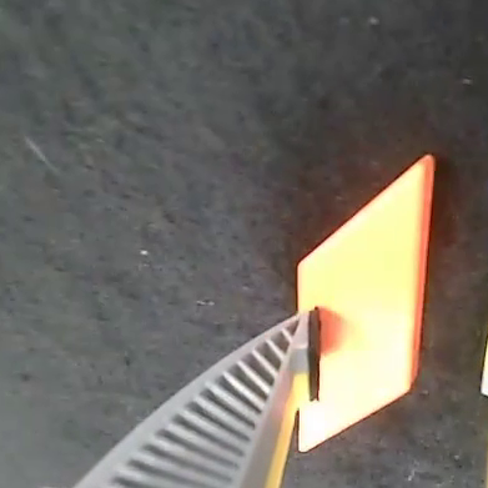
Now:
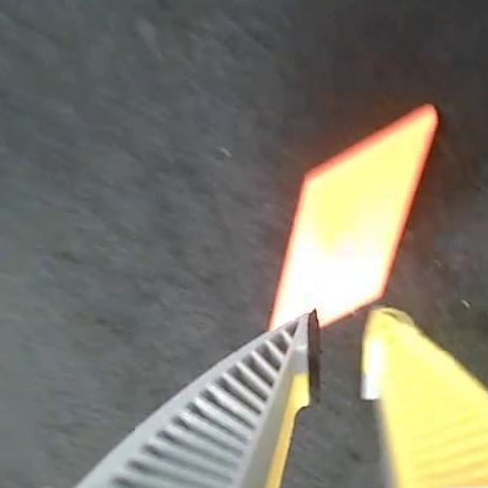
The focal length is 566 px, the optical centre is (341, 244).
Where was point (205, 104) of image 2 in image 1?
[105, 206]
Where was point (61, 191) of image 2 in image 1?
[4, 315]
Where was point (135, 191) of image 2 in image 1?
[68, 305]
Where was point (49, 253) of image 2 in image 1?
[11, 376]
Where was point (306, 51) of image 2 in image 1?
[187, 132]
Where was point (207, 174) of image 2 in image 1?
[129, 278]
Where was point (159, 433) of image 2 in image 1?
on the gripper
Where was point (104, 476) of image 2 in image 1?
on the gripper
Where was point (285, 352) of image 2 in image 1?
on the gripper
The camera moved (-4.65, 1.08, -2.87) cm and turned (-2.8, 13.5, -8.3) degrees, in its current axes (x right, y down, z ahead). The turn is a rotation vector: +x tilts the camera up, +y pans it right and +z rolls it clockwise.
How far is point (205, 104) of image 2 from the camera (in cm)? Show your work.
In image 1: (105, 206)
Lens distortion: small
With the camera's turn undone = (105, 206) rotated by (2.8, -13.5, 8.3) degrees = (-62, 121)
Disparity in x = -62 - 205 = -267 px
Pixels from centre = -62 - 341 = -403 px
Depth = (focal length * move right - pixels from centre * move ahead) / disparity = (566 * (-4.65) - (-403) * (-2.87)) / (-267) = (-2631.9 - 1156.61) / (-267) = -3788.51 / (-267) = 14.2 cm
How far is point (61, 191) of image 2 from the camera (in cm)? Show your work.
In image 1: (4, 315)
Lens distortion: small
With the camera's turn undone = (4, 315) rotated by (2.8, -13.5, 8.3) degrees = (-215, 228)
Disparity in x = -215 - 61 = -276 px
Pixels from centre = -215 - 341 = -556 px
Depth = (focal length * move right - pixels from centre * move ahead) / disparity = (566 * (-4.65) - (-556) * (-2.87)) / (-276) = (-2631.9 - 1595.72) / (-276) = -4227.62 / (-276) = 15.3 cm
